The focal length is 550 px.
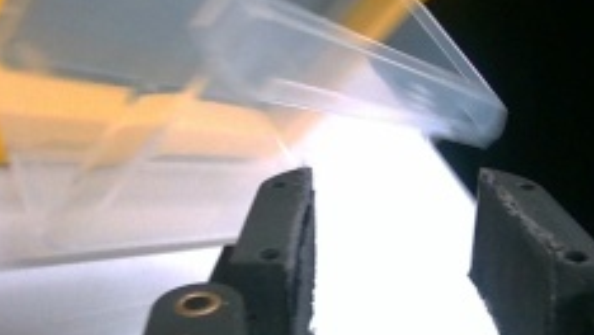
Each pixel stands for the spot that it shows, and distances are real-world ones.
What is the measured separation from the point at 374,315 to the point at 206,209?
0.088m

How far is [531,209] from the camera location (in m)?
0.086

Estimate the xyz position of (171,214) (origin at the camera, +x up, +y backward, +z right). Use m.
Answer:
(-0.017, -0.204, -0.045)

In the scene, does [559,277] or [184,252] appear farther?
[184,252]

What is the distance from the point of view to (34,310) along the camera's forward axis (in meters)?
0.150

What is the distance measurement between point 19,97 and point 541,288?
0.468 ft

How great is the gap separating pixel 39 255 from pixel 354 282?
0.435ft

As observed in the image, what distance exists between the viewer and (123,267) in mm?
176

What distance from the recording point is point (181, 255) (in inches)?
7.63

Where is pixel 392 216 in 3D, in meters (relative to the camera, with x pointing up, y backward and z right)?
(-0.028, -0.310, 0.055)

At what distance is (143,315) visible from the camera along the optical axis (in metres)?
0.169

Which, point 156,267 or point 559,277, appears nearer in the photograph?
point 559,277

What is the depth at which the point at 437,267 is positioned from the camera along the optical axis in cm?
30.5

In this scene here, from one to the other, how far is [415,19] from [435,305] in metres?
0.150

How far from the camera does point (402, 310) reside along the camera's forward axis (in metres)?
0.254

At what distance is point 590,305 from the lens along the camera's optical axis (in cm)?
7.0

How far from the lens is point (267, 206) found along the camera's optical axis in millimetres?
91

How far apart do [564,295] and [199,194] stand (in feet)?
0.547

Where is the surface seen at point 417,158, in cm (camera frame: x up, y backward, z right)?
(0.6, -39.3, 8.8)
